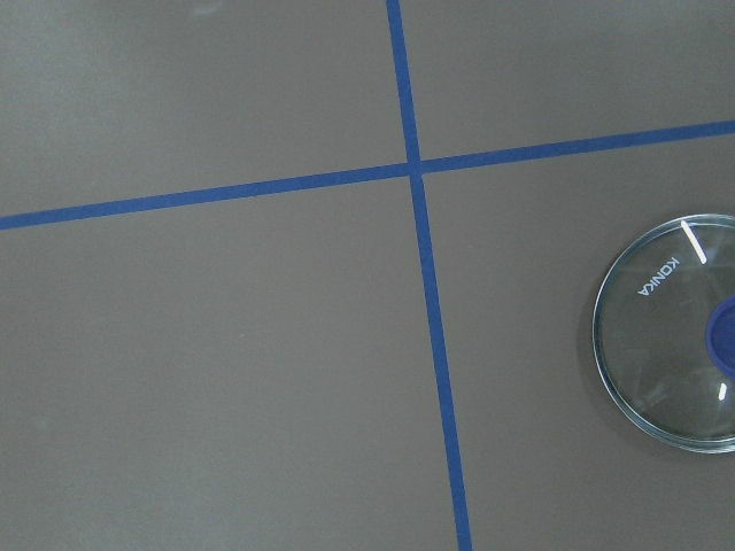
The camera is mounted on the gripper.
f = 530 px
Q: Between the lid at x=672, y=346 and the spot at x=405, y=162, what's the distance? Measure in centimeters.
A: Going straight from the lid at x=672, y=346 to the spot at x=405, y=162 covers 24.3 cm.
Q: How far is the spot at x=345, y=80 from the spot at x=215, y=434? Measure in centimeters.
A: The Euclidean distance from the spot at x=345, y=80 to the spot at x=215, y=434 measures 29.1 cm.
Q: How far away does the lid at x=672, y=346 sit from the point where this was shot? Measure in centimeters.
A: The lid at x=672, y=346 lies at roughly 39.8 cm from the camera.
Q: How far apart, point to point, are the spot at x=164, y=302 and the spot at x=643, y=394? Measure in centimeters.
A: The spot at x=643, y=394 lies at a distance from the spot at x=164, y=302 of about 36.9 cm.
